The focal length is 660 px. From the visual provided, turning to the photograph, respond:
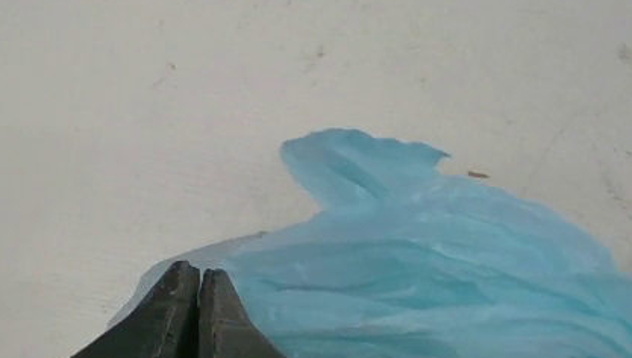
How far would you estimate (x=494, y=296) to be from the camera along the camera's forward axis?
161mm

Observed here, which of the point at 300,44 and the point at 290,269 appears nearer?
the point at 290,269

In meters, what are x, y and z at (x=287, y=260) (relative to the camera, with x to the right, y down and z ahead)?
(-0.008, 0.020, 0.163)

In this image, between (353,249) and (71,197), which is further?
(71,197)

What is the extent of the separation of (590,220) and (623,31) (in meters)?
0.133

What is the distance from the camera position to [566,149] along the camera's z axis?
0.419 metres

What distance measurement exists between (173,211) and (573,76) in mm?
263

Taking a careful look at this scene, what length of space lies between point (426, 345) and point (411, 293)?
0.52 inches

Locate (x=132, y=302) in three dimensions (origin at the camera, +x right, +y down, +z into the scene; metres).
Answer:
(-0.105, 0.070, 0.361)

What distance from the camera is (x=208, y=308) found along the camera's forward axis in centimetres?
11.2

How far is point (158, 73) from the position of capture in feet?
1.387

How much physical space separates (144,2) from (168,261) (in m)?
0.185

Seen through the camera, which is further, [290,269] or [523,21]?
[523,21]

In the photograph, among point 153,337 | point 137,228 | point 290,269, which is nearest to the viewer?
point 153,337

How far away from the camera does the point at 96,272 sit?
0.373 meters

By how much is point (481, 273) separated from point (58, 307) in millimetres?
281

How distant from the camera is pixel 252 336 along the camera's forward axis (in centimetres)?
9.9

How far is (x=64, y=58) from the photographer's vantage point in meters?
0.423

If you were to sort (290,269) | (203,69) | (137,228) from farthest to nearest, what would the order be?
(203,69) > (137,228) > (290,269)

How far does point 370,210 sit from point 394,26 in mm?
296

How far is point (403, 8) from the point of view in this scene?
44.9cm

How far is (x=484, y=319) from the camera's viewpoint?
157 millimetres

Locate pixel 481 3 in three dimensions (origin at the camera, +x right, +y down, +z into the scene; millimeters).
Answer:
(106, -114, 454)
